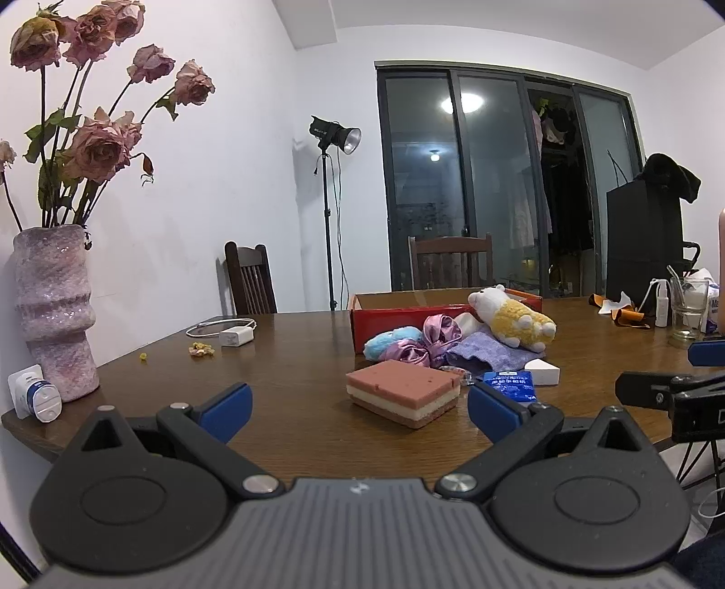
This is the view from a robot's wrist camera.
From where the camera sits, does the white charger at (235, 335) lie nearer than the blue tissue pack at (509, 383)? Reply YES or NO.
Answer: NO
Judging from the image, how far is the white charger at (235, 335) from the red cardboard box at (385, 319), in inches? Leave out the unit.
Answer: 11.4
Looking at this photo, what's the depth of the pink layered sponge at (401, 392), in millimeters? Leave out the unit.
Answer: 300
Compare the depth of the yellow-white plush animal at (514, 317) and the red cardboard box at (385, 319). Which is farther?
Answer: red cardboard box
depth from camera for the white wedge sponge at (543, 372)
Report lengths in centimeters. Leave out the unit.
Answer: 34.3
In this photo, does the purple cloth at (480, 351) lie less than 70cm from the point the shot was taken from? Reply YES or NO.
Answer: YES
